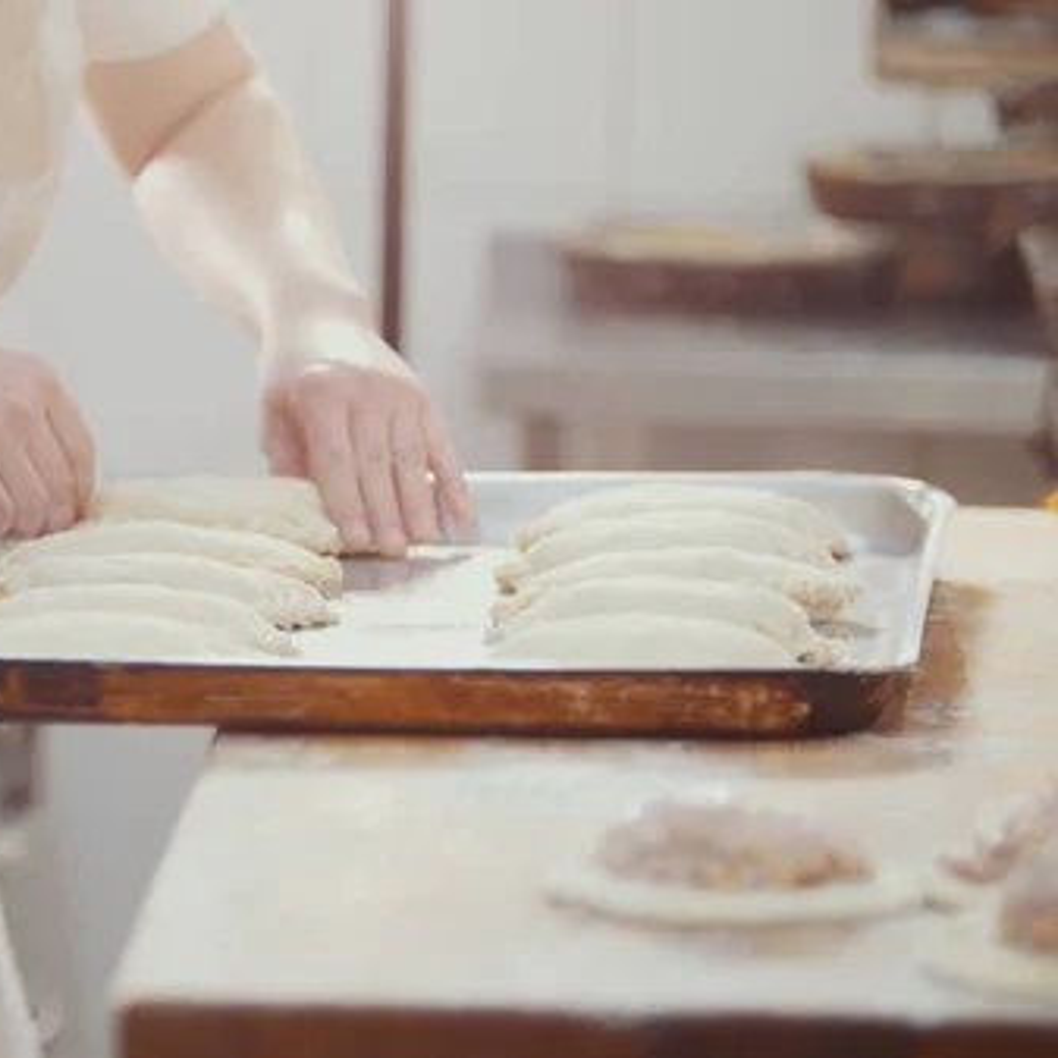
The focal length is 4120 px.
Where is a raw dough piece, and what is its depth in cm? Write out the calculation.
Position in the image: (701, 566)
Opposite edges: (500, 601), (861, 582)
Size in pixels = sqrt((861 - 500)**2 + (601 - 582)**2) = 361 px
Physical size ~ 17.6 cm
Depth = focal length * physical size / size in pixels = 4120 * 17.6 / 361 = 200.9 cm
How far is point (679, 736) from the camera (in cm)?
179.1
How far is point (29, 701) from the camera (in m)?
1.820
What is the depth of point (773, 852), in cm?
161.4
